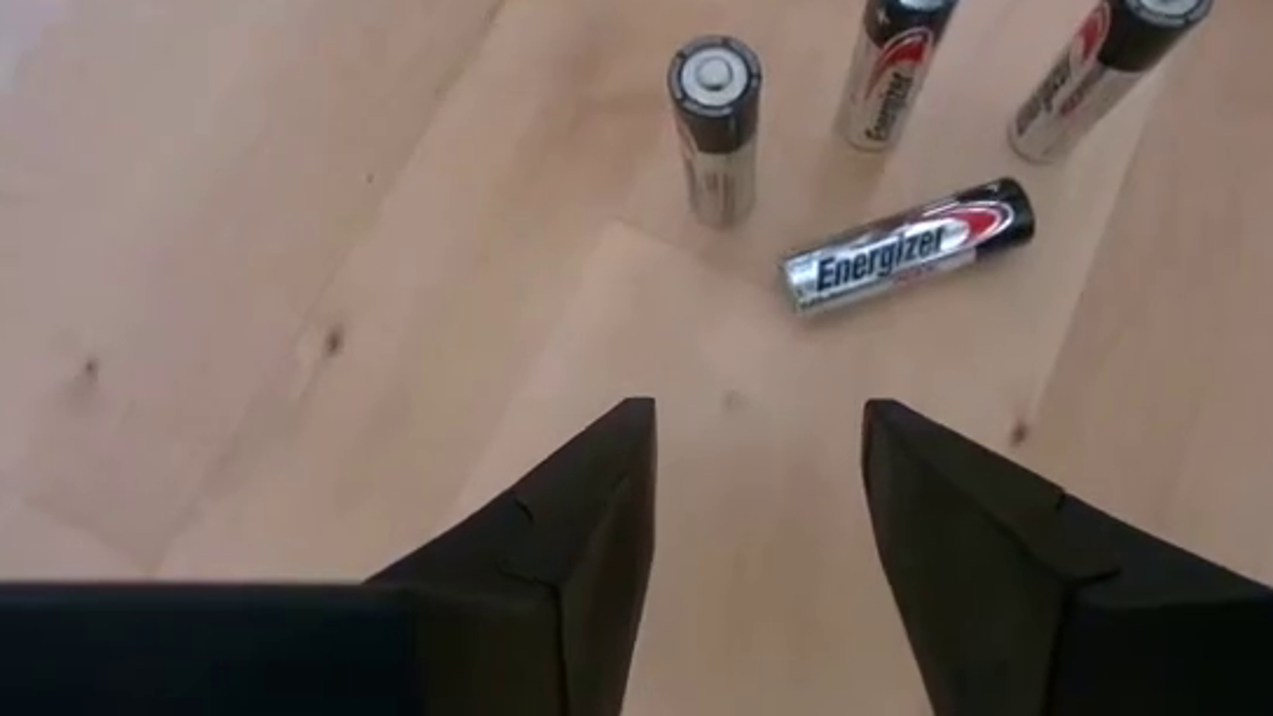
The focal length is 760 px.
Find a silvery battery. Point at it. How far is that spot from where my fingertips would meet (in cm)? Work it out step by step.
Where the fingertips would meet: at (773, 435), depth ~ 11.0 cm
Silvery battery: at (714, 64), depth ~ 11.4 cm
Ahead = object depth - fingertip depth = 11.4 - 11.0 = 0.4 cm
Right of the fingertips ~ -0.8 cm
Down from the fingertips ~ -5.5 cm
Distance = sqrt(ahead**2 + right**2 + down**2) = sqrt(0.4**2 + (-0.8)**2 + (-5.5)**2) = 5.6 cm
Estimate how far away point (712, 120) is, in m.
0.116
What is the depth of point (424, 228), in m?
0.165
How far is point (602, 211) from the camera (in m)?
0.165
